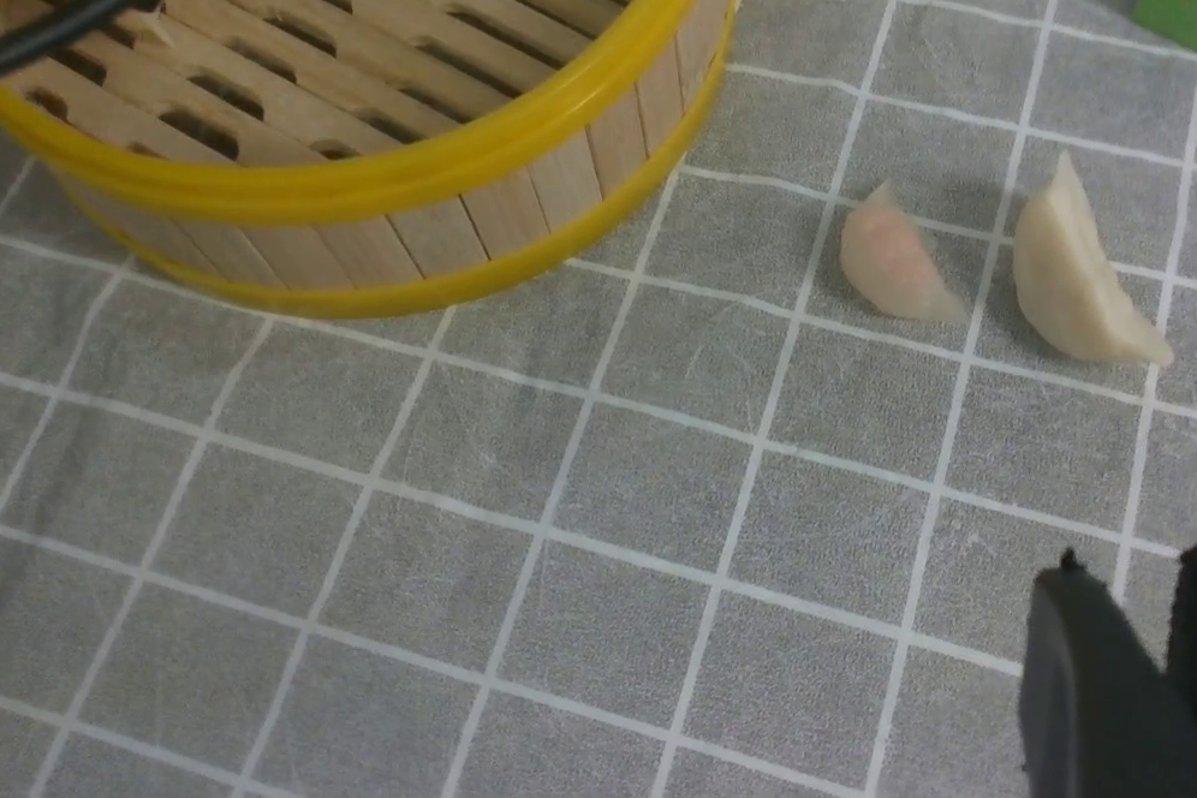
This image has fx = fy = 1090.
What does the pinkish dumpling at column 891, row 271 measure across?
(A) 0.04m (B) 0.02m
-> (B)
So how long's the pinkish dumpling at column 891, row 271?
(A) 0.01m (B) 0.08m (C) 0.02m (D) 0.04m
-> (D)
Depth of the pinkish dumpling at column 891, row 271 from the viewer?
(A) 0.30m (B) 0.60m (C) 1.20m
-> (A)
